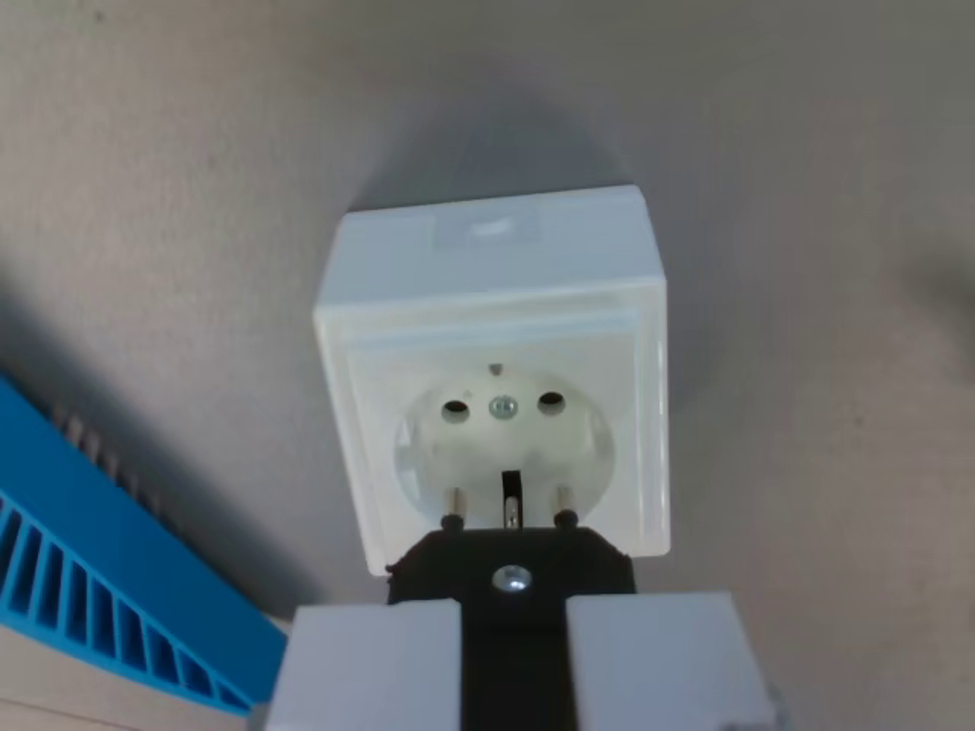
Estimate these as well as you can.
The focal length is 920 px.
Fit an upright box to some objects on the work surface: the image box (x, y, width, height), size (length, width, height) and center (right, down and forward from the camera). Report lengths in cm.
1. white power socket: [314, 186, 356, 390], [5.9, 5.8, 5.1], [0.3, 0.1, 18.7] cm

